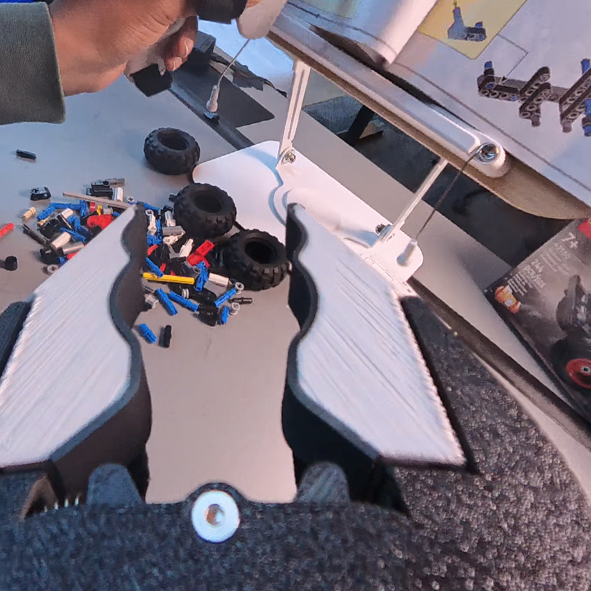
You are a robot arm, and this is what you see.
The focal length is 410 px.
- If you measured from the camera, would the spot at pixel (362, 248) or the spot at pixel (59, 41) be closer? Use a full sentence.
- The nearer to the camera, of the spot at pixel (362, 248) and the spot at pixel (59, 41), is the spot at pixel (59, 41).
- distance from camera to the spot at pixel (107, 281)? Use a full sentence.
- The distance between the lens and the spot at pixel (107, 281) is 3.6 inches.
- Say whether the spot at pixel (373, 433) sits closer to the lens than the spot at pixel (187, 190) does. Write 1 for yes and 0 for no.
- 1
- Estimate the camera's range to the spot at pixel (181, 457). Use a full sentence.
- The distance between the lens and the spot at pixel (181, 457) is 9.6 inches.
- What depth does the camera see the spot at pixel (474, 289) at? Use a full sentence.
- From where the picture was taken, the spot at pixel (474, 289) is about 18.8 inches away.
